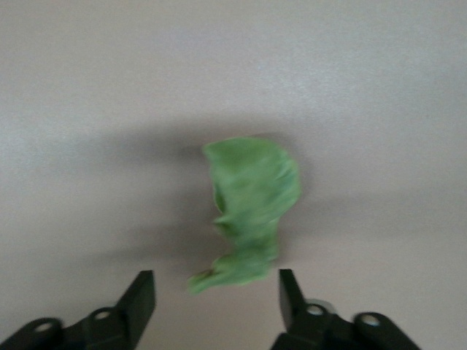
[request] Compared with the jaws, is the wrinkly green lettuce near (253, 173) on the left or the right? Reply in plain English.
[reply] Right.
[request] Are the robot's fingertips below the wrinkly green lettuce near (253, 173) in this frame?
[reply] Yes.
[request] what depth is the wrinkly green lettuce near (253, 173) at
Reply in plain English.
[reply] 0.188 m.
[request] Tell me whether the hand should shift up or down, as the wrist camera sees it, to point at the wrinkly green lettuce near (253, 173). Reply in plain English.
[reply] Should be up.
